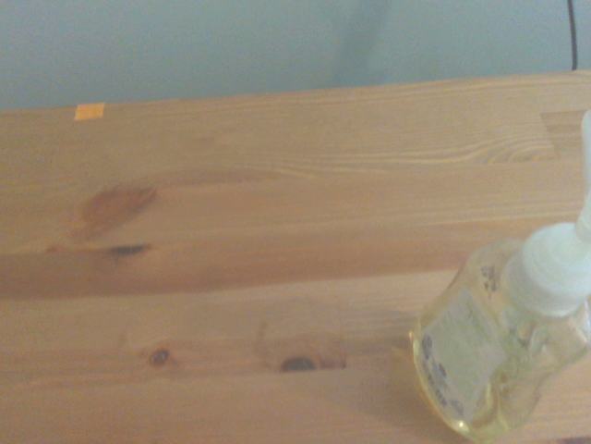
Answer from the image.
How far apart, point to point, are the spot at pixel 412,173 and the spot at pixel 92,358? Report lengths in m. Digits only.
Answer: 0.235
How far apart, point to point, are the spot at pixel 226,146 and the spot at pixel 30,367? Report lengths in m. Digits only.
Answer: 0.191
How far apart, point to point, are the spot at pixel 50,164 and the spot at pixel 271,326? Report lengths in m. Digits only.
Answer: 0.204
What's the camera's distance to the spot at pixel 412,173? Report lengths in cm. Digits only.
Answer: 38.6
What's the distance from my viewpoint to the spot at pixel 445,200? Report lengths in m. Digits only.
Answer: 0.373
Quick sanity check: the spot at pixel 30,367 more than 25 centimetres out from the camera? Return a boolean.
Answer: true
